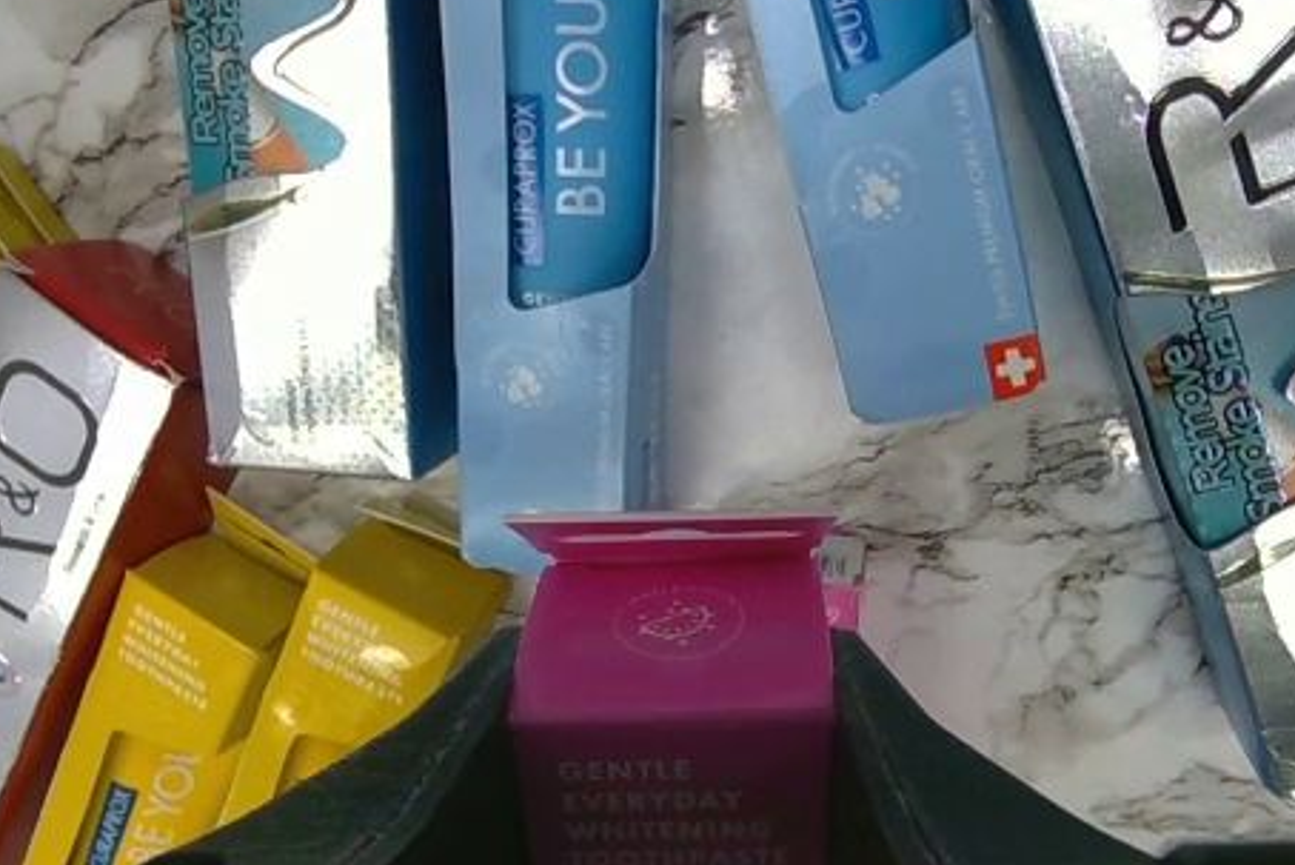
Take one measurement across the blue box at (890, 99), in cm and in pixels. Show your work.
Physical size ≈ 3.6 cm
Opposite edges: (783, 126), (987, 75)
Size in the image = √((987 - 783)² + (126 - 75)²) = 210 px
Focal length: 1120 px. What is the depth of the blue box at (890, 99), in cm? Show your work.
Distance = focal length · physical size / size in the image = 1120 · 3.6 / 210 = 19.2 cm
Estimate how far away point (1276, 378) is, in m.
0.19
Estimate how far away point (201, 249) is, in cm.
21.8
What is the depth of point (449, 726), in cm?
10.6
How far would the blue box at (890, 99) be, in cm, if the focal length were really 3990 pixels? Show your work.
Distance = focal length · physical size / size in the image = 3990 · 3.6 / 210 = 68.4 cm
